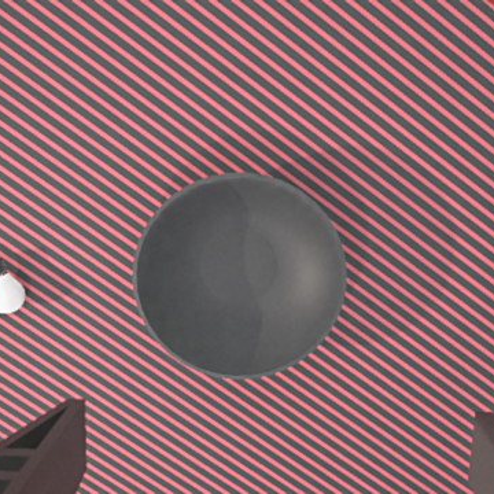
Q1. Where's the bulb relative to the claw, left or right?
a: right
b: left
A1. b

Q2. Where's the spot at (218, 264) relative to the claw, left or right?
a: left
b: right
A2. a

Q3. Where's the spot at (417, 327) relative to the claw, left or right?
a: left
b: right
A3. b

